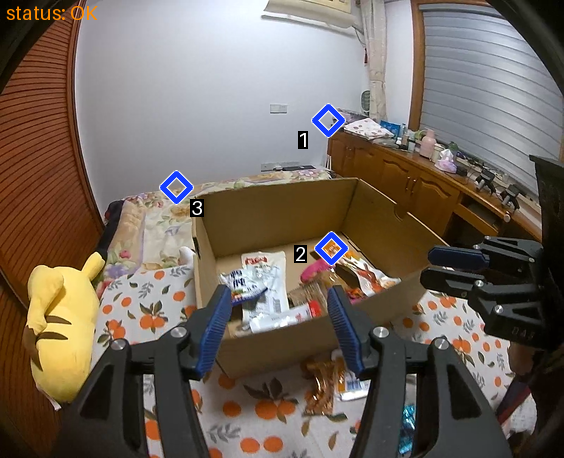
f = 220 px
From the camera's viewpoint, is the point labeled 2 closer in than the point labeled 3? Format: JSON {"estimate": true}
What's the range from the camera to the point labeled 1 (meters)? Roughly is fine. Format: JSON {"estimate_m": 2.0}
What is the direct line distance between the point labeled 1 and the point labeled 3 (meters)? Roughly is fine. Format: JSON {"estimate_m": 1.7}
